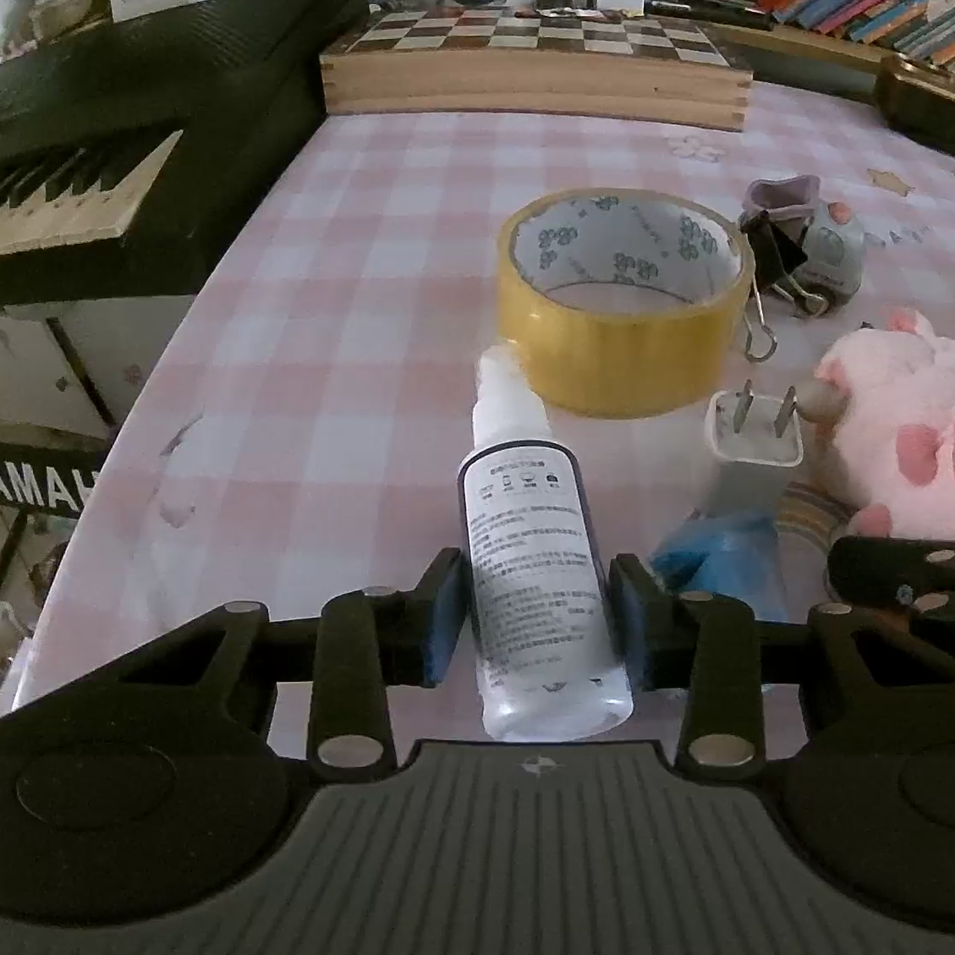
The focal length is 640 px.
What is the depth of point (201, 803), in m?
0.05
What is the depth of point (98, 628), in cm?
15.1
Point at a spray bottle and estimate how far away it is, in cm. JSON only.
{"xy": [551, 674], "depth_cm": 11.7}
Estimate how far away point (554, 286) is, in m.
0.26
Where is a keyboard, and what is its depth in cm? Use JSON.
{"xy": [104, 162], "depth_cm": 32.4}
